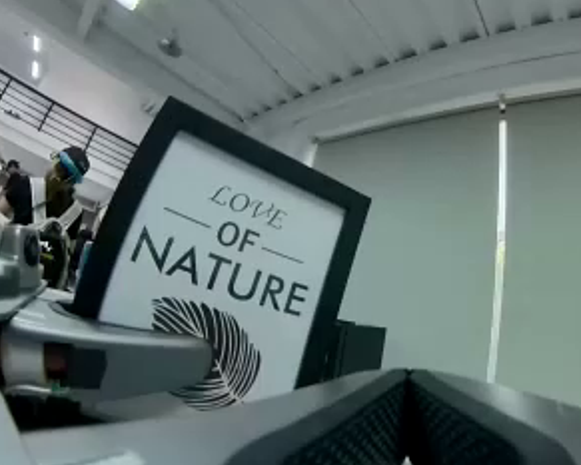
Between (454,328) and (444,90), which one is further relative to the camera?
(444,90)

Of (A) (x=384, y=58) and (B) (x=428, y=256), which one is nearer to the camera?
(B) (x=428, y=256)

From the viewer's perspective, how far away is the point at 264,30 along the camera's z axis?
7.261 feet

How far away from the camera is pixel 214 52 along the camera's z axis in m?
2.66

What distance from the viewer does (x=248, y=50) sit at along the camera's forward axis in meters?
2.50

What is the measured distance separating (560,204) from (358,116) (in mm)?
1689

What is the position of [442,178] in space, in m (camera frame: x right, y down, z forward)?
(0.945, -0.354, 1.733)

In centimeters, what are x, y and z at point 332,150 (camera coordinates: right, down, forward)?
(35.2, -74.1, 269.2)

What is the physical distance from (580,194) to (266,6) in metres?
2.40

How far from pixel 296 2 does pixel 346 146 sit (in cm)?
120.3

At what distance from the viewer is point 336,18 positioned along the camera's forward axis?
6.118ft

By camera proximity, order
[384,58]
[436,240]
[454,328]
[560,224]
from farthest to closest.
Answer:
[384,58]
[436,240]
[454,328]
[560,224]

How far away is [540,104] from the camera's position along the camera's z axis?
51.73 inches

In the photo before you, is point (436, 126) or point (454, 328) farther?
point (436, 126)

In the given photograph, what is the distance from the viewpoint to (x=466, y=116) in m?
1.71

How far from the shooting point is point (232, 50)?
2.56 meters

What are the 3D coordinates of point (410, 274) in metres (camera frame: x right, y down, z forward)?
(0.709, 0.263, 1.722)

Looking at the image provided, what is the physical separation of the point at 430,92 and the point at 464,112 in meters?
0.28

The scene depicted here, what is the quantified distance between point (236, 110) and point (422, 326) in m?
3.06

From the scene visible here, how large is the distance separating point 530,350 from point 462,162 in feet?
3.93

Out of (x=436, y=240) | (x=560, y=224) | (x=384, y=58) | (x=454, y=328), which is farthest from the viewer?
(x=384, y=58)

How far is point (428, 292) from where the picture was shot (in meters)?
1.59

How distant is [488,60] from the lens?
4.745 feet
